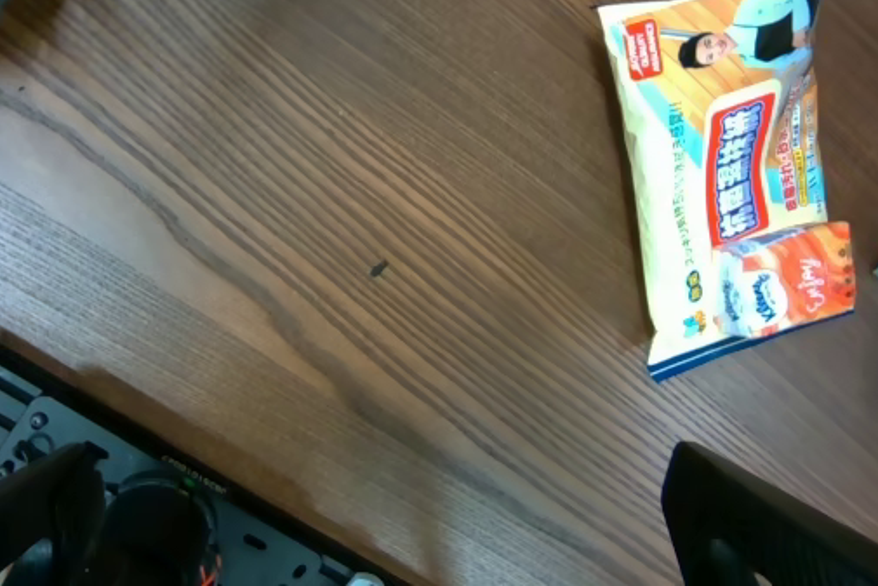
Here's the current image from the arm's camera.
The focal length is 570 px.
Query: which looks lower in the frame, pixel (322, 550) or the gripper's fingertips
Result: Pixel (322, 550) is lower in the frame.
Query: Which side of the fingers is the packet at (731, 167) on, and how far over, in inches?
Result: Approximately 7.8 in right.
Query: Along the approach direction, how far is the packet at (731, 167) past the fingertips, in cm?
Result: About 24.5 cm along the axis.
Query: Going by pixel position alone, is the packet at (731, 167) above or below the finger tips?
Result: In the frame, the packet at (731, 167) is above the finger tips.
